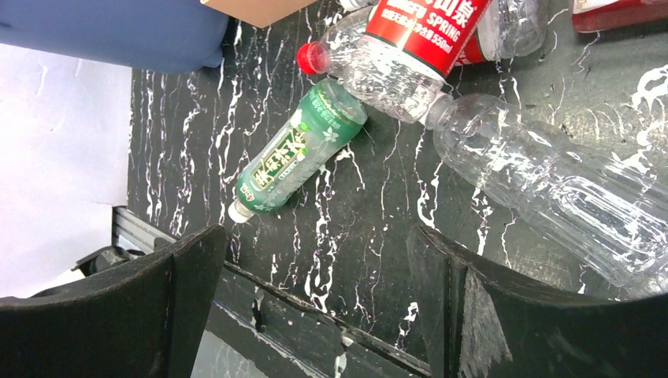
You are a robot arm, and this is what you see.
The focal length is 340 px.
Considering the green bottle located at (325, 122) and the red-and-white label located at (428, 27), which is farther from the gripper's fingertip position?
green bottle
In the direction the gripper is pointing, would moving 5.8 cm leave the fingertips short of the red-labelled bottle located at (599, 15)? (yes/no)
Yes
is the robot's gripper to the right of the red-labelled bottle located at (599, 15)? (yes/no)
No
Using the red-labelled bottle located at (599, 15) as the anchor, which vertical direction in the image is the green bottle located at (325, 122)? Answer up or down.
down
